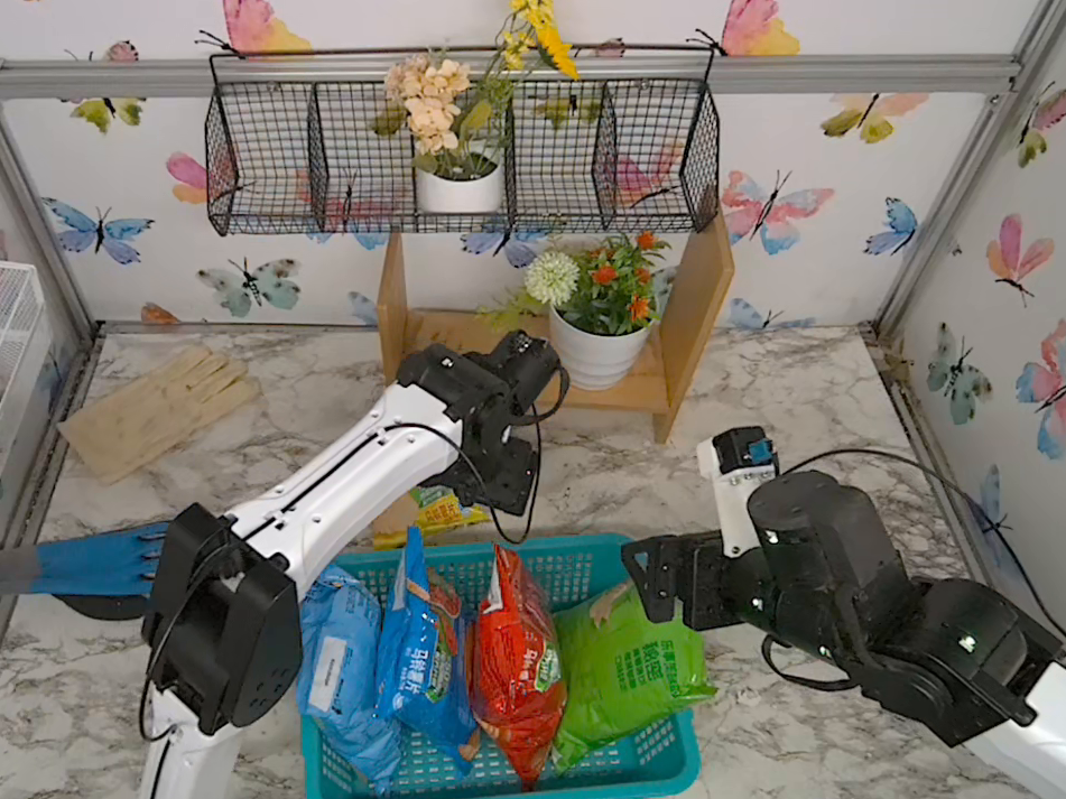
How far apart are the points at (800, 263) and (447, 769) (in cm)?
79.4
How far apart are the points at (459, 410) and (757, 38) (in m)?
0.64
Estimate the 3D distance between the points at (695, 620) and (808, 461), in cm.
14.3
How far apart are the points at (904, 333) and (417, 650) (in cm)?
92.8
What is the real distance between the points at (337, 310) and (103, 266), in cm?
33.0
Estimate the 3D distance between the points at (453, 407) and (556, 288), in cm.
40.2
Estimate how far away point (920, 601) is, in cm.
51.2
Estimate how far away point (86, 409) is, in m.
1.14
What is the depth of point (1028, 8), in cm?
92.0
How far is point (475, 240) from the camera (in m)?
1.15
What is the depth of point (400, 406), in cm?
61.4
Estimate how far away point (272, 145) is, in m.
1.00
